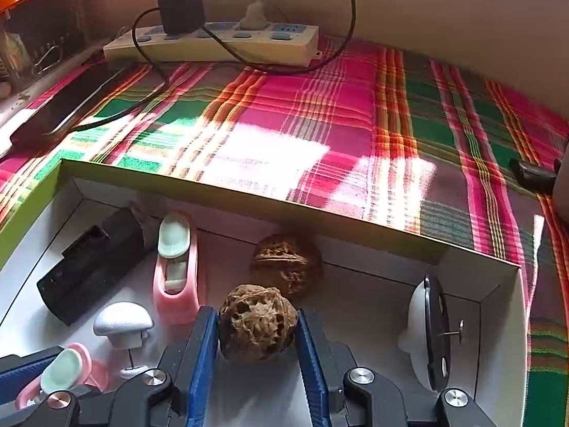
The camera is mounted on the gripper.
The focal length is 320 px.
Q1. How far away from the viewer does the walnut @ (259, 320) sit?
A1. It's 105 mm away.

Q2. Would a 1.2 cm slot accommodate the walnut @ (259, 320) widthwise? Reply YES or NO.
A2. NO

